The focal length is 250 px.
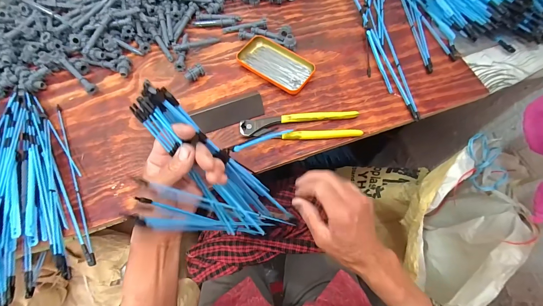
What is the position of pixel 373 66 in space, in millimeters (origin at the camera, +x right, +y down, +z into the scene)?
(200, -169, 496)

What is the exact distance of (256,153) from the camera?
1.412 ft

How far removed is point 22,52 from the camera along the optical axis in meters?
0.519

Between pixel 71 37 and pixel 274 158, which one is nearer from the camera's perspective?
pixel 274 158

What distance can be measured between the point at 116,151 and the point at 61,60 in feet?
0.783

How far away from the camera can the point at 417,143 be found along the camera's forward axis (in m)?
0.992

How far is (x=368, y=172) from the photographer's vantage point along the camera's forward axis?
2.834ft

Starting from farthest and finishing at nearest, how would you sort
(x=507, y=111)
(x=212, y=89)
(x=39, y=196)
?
(x=507, y=111) > (x=212, y=89) > (x=39, y=196)

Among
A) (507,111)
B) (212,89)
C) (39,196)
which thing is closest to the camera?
(39,196)

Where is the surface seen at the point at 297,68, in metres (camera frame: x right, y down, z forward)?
(0.051, -0.164, 0.493)

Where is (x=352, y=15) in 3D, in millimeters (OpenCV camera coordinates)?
(176, -300, 554)

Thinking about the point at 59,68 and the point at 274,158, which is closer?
the point at 274,158

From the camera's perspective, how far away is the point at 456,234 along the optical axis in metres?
0.564

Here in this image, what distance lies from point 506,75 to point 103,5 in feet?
2.755

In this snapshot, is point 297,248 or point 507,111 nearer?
point 297,248

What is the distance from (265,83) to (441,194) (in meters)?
0.416

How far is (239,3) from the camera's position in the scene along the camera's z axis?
590 mm

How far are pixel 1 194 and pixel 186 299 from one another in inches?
22.76

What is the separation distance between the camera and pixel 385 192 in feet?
2.109

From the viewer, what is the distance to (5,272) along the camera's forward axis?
0.366 metres

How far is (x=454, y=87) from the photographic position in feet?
1.555

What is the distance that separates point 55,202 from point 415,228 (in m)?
0.603

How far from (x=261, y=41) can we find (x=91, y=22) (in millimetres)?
358
